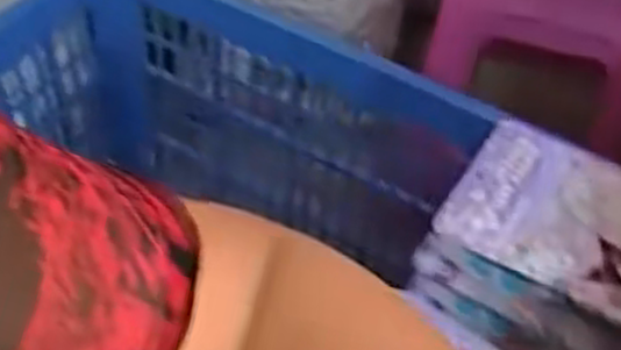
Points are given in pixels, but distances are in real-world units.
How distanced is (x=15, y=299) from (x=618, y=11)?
3.249 feet

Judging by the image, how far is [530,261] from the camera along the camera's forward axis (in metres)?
0.834

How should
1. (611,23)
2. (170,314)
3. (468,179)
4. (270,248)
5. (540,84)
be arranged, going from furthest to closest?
(540,84) → (611,23) → (468,179) → (270,248) → (170,314)

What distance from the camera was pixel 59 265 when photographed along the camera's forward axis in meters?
0.265

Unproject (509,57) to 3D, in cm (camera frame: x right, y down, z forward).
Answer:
(32.3, -19.0, 151.9)

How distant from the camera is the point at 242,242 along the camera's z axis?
358mm

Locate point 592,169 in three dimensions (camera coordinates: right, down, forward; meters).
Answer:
(0.274, -0.006, 0.908)

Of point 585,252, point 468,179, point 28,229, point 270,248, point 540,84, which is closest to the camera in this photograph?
point 28,229

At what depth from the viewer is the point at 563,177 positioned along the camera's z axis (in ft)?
2.960

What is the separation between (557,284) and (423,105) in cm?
28.7

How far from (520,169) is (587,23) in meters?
0.318

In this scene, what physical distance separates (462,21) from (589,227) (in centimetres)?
45.3

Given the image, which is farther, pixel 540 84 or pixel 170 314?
pixel 540 84

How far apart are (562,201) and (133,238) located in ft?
2.155

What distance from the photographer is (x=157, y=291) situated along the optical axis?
0.956 ft

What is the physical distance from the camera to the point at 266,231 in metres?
0.361

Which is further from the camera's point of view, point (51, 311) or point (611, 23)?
point (611, 23)

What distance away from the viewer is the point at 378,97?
1074 mm

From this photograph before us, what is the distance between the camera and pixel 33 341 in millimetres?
260

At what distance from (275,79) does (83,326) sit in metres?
1.137

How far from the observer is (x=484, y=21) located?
1202 millimetres

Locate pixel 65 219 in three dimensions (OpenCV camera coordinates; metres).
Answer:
(-0.071, 0.013, 0.268)

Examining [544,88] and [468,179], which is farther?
[544,88]
